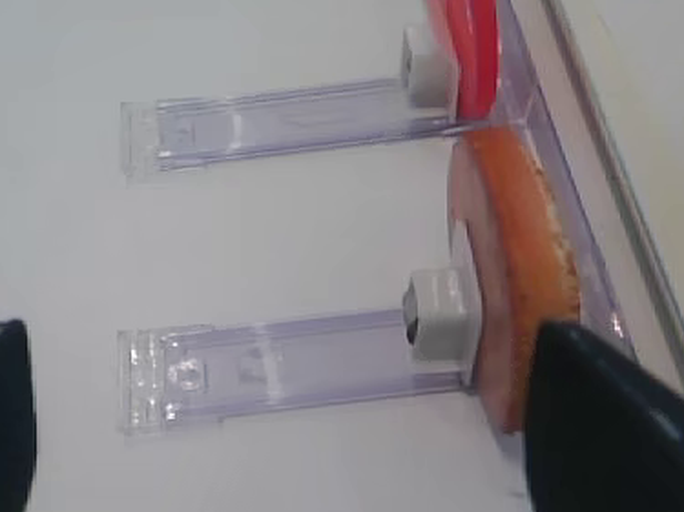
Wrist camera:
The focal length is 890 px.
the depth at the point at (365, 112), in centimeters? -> about 39.3 centimeters
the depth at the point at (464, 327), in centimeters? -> about 29.7 centimeters
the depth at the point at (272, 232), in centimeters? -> about 36.3 centimeters
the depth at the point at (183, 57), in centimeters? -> about 41.3 centimeters
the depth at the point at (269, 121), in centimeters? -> about 39.2 centimeters
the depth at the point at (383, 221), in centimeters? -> about 36.5 centimeters
